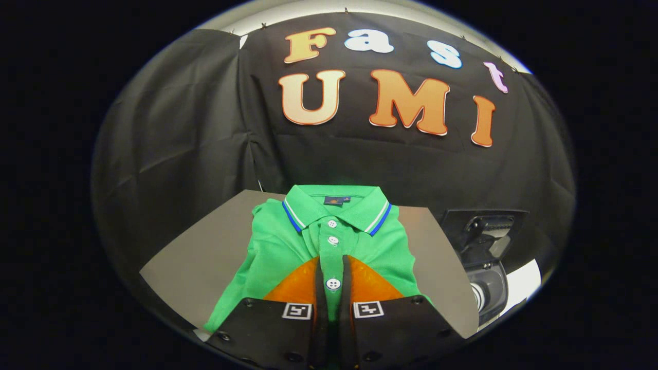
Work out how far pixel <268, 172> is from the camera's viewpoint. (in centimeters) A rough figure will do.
91 cm
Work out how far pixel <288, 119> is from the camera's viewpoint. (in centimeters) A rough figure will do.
75 cm
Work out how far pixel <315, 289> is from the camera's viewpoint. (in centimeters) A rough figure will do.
9 cm
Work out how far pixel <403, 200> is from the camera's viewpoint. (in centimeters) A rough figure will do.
82 cm
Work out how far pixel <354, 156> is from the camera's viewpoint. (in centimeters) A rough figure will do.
77 cm
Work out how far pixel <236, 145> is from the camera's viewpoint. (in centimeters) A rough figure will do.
72 cm
